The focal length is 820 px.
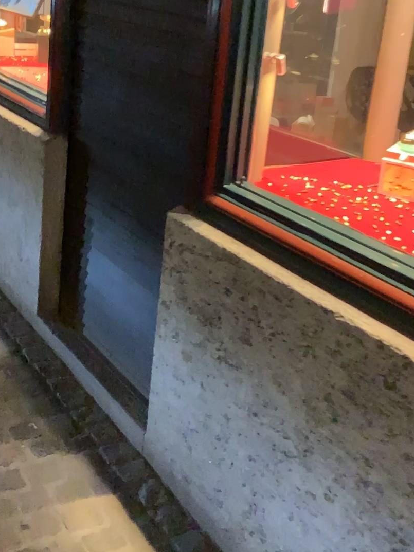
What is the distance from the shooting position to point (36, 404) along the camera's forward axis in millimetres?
2619

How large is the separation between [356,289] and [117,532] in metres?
0.95

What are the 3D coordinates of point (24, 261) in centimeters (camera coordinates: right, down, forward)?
(-71, -6, 320)

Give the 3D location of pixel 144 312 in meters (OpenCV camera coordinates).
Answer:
(-0.19, 0.11, 2.50)

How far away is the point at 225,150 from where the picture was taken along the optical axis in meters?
2.03

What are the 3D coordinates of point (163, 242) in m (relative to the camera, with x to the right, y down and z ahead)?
(-0.11, -0.09, 2.18)

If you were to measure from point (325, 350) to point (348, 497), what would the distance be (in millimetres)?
286

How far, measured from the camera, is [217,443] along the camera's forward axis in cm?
206

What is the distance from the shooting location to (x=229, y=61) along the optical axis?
1948 millimetres

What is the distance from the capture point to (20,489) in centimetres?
223

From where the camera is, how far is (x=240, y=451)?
197 centimetres

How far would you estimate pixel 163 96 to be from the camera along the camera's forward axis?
7.56 feet

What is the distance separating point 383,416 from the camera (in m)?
1.53

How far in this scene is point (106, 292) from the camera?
2.69 metres

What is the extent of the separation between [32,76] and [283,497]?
7.71ft
